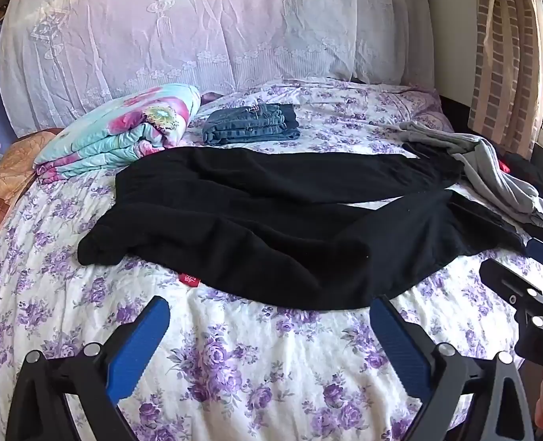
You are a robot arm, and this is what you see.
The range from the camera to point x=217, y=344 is 185 millimeters.
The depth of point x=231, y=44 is 691 millimeters.
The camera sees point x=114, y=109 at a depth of 547 millimeters.
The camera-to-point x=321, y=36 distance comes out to 672 millimeters.
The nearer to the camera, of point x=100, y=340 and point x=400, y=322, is point x=400, y=322.
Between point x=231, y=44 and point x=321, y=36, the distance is 318 millimeters.
